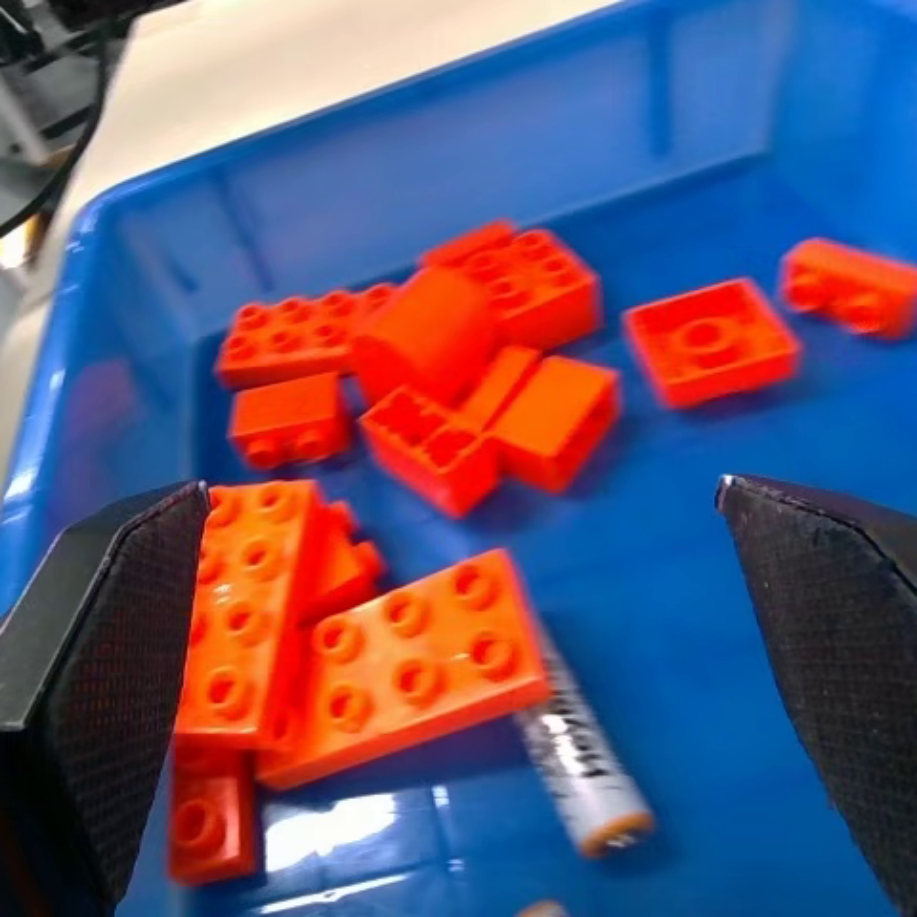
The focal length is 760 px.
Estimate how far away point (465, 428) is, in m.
0.183
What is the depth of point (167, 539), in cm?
8.5
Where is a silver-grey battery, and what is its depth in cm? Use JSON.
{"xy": [598, 801], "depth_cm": 12.8}
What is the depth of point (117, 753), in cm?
6.9
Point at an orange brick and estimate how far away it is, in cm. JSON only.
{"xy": [438, 658], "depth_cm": 14.7}
